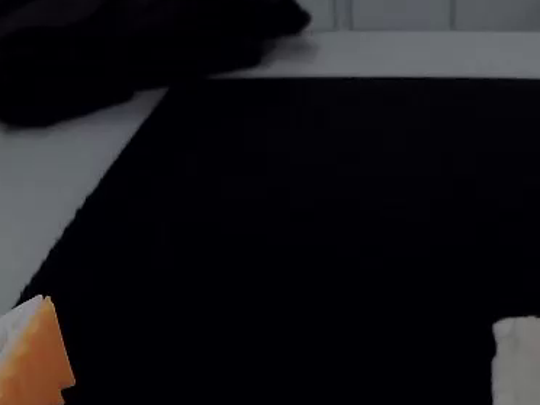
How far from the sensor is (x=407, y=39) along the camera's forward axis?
108.7cm

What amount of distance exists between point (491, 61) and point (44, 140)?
1.828ft

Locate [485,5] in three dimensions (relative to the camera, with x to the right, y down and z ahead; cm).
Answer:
(95.8, -89.4, 342.6)

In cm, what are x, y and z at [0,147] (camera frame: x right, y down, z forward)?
(-29.4, -5.7, 80.7)

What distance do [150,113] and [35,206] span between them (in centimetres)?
20.5

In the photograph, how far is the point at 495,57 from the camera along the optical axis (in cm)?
99.1

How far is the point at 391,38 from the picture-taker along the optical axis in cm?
110.3

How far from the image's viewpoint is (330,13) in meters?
3.545

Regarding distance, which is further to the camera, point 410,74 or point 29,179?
point 410,74

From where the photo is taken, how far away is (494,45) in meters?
1.042

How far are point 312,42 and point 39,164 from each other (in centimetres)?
48.6

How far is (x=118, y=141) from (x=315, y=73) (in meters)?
0.283

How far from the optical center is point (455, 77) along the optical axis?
34.83 inches

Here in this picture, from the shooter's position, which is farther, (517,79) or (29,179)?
(517,79)

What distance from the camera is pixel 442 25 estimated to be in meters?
3.502

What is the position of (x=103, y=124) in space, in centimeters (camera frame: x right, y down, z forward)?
(-18.1, -8.3, 83.8)

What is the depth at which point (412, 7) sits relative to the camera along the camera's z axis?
11.423 ft

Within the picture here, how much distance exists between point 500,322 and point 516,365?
4.1cm

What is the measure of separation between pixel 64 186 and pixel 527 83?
0.504 meters

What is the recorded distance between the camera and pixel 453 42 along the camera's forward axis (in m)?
1.064
